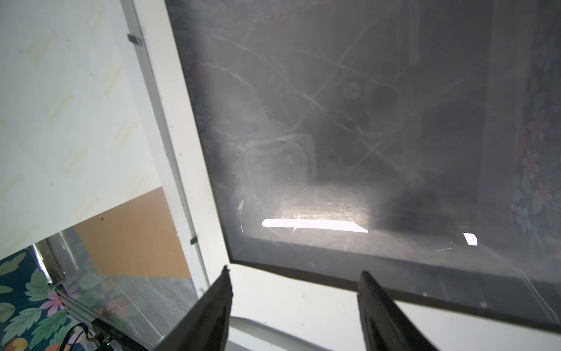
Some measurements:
(1) In this picture, the pane @ column 377, row 115 is left of the gripper or right?
Solution: right
(2) Find the depth of the pane @ column 377, row 115. Give it in cm.
Solution: 10.0 cm
